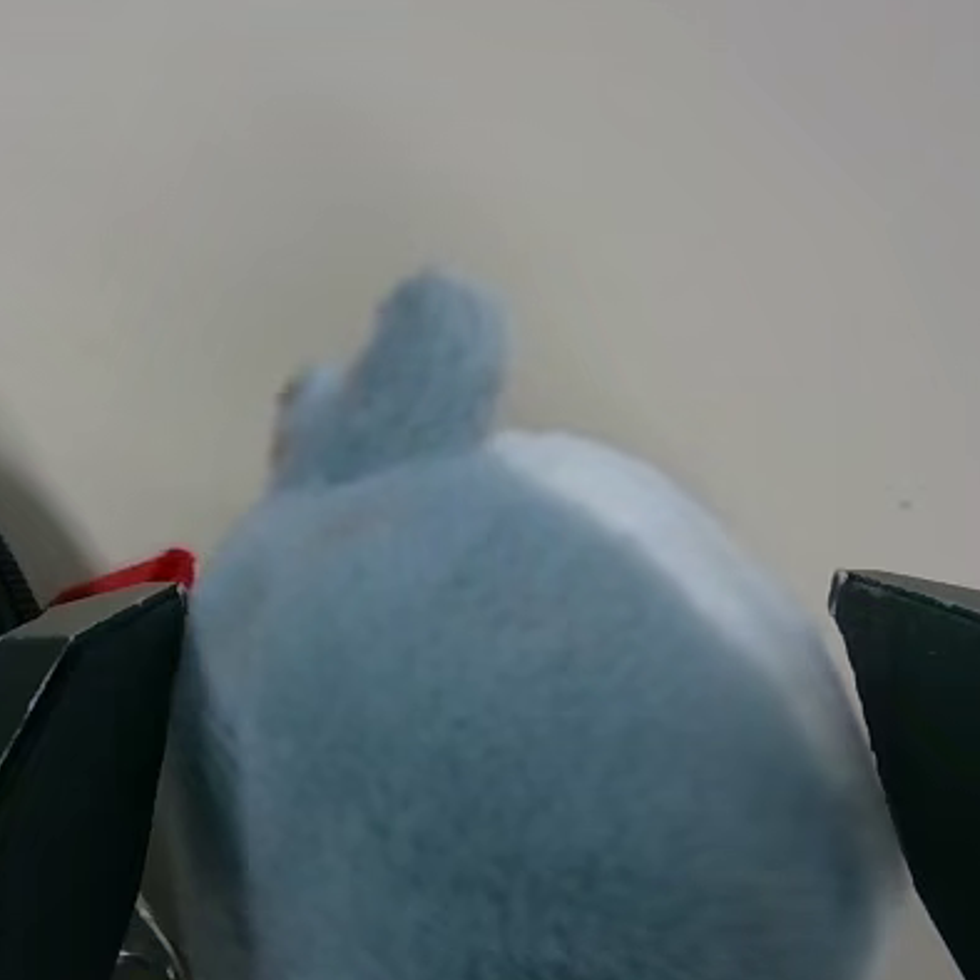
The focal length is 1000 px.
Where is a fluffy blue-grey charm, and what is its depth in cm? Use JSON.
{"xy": [521, 797], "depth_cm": 7.8}
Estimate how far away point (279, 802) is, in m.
0.083
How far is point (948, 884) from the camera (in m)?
0.080
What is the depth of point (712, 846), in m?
0.077
